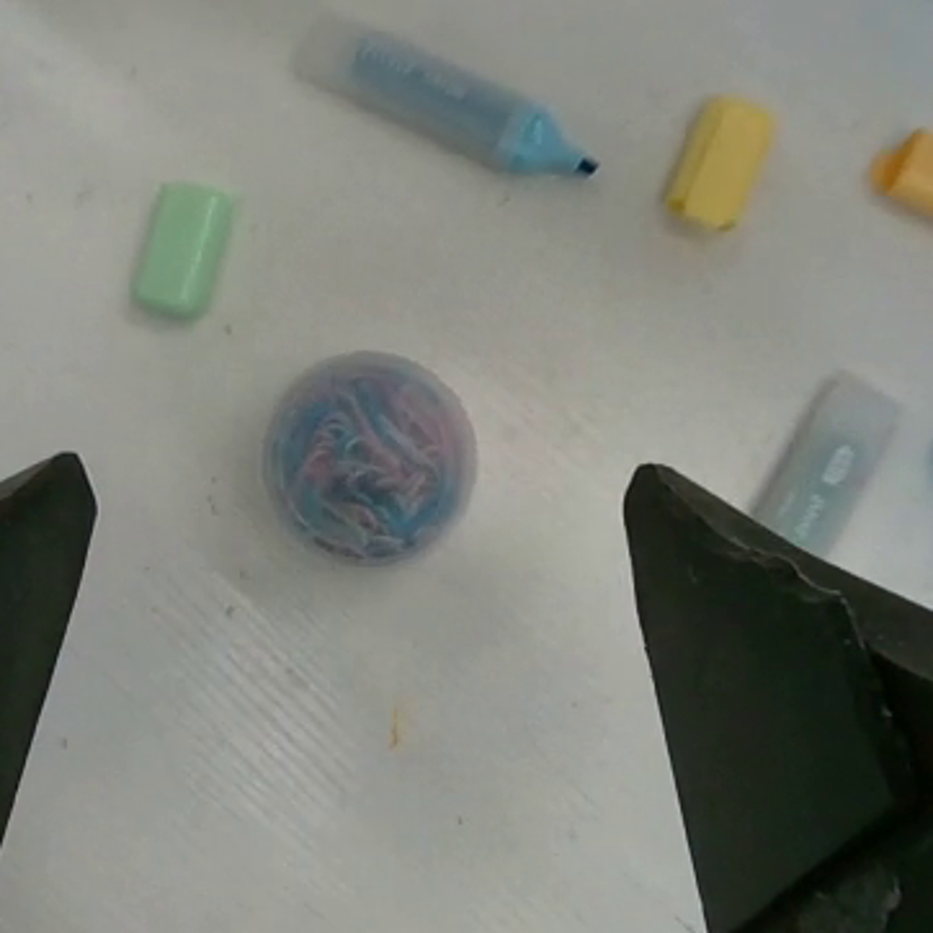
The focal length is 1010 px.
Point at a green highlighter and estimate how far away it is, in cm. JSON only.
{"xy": [176, 277], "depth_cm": 31.4}
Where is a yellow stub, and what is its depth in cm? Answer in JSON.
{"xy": [733, 140], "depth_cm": 31.6}
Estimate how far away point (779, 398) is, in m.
0.32
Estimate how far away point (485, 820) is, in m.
0.31
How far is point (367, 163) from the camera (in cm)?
33.4
